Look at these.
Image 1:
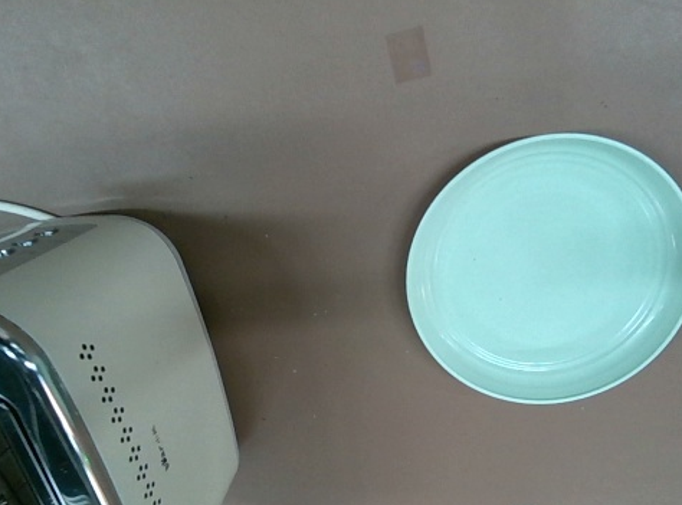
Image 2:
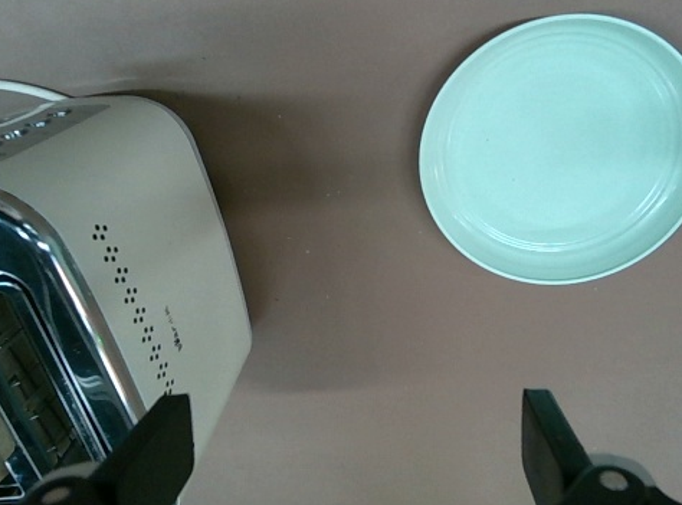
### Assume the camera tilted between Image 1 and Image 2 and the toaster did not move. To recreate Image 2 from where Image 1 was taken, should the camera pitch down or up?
down

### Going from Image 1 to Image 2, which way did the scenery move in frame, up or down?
up

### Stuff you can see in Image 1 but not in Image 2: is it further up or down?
up

